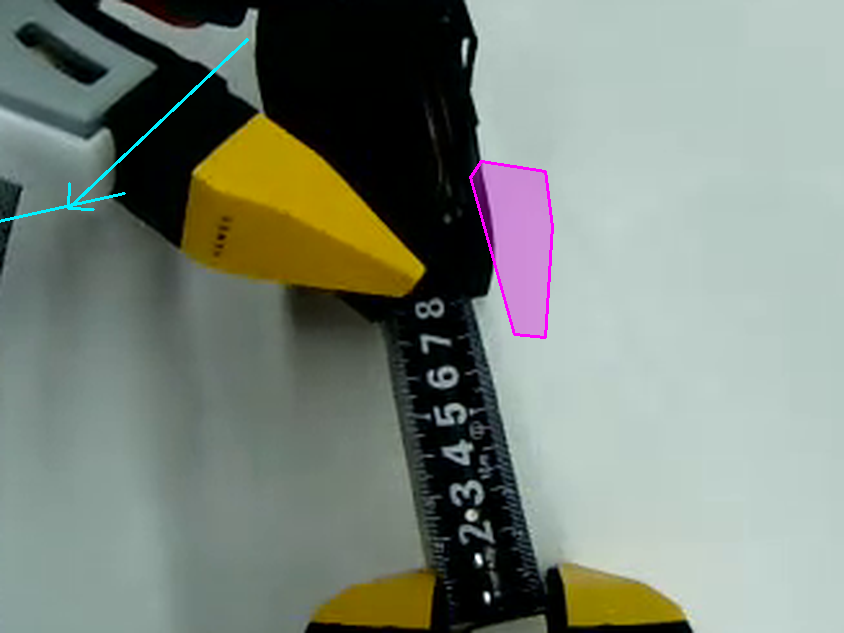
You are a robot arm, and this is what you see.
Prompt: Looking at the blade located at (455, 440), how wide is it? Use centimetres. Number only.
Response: 2.1

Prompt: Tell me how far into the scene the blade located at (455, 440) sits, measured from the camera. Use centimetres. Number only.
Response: 12.1

